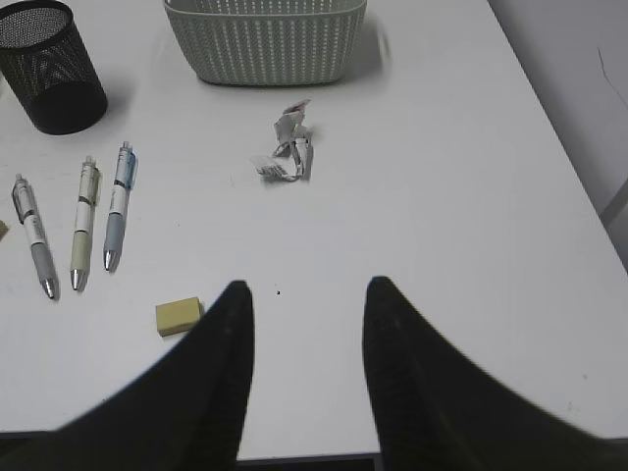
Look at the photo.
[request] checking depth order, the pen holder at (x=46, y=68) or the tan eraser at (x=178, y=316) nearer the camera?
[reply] The tan eraser.
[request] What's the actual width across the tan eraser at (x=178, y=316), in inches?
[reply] Roughly 1.2 inches.
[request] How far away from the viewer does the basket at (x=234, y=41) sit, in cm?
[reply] Roughly 47.8 centimetres.
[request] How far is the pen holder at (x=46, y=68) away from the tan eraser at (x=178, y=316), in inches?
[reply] Roughly 10.4 inches.
